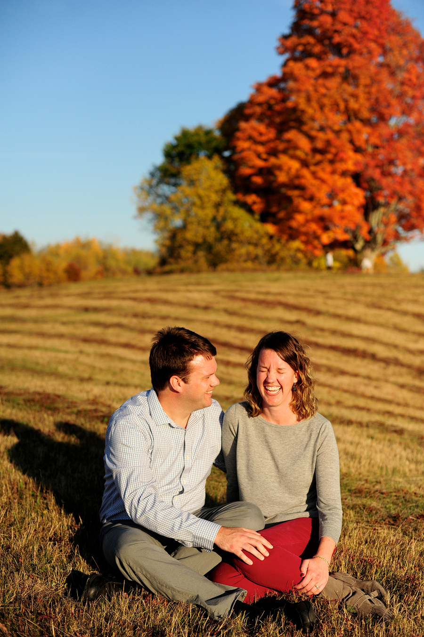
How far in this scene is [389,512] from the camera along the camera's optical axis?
5141 mm

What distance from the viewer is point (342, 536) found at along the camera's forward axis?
4.25m

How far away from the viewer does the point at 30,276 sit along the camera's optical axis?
4344 centimetres

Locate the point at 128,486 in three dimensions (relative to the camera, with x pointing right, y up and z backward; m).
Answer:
(-0.54, -1.09, -3.25)

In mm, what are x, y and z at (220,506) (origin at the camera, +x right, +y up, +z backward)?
(64, -1373, -3658)

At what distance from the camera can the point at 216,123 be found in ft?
109

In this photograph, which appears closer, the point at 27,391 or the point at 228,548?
the point at 228,548

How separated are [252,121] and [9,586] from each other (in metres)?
27.8

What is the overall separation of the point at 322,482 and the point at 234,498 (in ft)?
2.51

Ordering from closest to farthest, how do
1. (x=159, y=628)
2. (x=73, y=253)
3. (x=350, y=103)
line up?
(x=159, y=628)
(x=350, y=103)
(x=73, y=253)

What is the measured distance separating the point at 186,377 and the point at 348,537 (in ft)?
6.88

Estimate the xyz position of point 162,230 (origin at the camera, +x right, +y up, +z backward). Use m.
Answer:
(-3.08, 5.43, -31.09)

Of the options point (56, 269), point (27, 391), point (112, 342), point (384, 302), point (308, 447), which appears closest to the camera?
point (308, 447)

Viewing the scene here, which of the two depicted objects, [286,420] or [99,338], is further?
[99,338]

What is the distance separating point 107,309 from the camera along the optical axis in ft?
64.7

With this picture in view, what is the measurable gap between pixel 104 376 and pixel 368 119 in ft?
73.2

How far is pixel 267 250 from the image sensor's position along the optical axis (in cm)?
2964

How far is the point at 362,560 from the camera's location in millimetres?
3875

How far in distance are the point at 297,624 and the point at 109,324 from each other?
50.0ft

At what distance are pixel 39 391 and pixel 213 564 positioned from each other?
22.3 ft

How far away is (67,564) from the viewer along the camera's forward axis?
360cm

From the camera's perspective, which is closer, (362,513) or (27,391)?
(362,513)

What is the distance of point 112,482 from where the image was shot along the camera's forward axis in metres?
3.58
